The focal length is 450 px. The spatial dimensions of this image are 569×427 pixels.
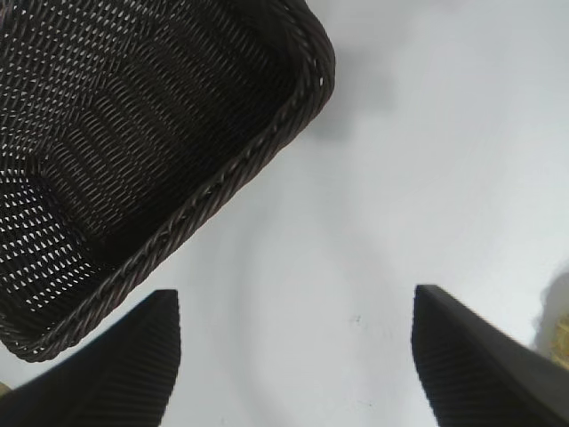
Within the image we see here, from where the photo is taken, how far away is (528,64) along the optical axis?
315 mm

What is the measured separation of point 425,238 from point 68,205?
0.293 m

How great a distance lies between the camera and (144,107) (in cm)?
37.8

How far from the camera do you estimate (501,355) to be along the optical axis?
0.083 metres

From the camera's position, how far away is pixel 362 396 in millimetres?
336

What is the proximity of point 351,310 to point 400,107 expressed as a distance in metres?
0.154

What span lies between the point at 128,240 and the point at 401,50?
0.260 m

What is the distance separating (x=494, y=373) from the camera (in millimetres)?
79

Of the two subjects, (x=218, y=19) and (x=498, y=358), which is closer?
(x=498, y=358)

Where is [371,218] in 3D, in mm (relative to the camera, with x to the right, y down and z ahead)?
(62, 11, 338)

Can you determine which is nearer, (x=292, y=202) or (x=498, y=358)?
(x=498, y=358)

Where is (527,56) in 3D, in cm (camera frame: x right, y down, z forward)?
(16.5, -10.1, 31.6)

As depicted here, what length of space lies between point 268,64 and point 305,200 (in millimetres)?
109

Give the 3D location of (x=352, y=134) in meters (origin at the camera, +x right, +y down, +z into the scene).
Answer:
(0.049, -0.052, 0.342)

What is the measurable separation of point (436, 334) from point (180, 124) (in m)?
0.305

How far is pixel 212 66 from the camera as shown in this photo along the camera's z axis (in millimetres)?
365

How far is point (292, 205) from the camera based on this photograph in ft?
1.158

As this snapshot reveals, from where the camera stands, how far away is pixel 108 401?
0.078m

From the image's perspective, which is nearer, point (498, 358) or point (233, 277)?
point (498, 358)

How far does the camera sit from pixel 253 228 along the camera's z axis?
1.181 ft

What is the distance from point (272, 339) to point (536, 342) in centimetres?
18.4
